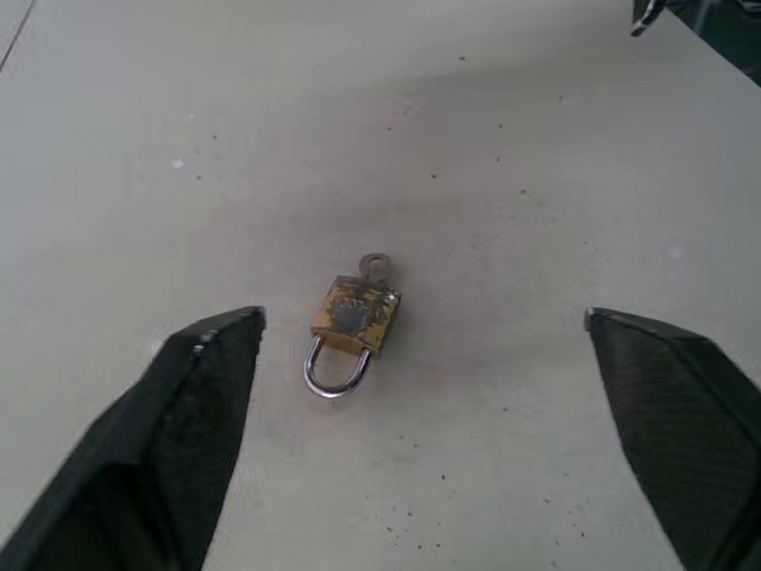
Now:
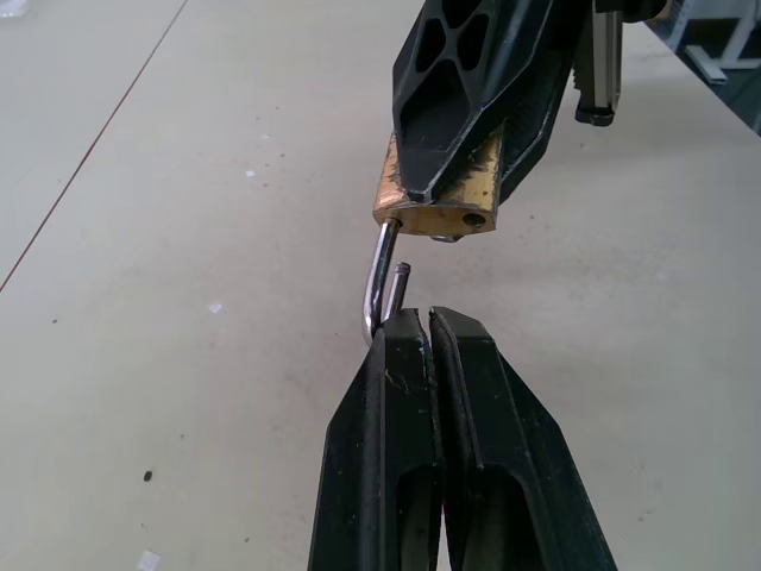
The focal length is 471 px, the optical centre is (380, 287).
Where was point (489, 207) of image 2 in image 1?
moved
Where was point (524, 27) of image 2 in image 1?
moved
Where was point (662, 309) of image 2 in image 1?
[680, 290]
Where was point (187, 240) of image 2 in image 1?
[102, 263]
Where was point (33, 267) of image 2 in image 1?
out of view
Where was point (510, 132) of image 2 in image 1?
moved
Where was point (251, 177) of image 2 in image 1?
[174, 171]
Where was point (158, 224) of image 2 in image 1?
[61, 244]
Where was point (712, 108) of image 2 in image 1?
[688, 46]
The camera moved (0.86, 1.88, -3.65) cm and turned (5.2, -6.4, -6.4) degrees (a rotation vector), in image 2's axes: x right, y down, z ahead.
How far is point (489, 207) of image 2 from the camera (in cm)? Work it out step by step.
In image 1: it moved, so can't triangulate
Depth ≈ 9.0 cm
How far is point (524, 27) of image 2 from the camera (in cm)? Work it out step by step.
In image 1: it moved, so can't triangulate
Depth ≈ 8.8 cm
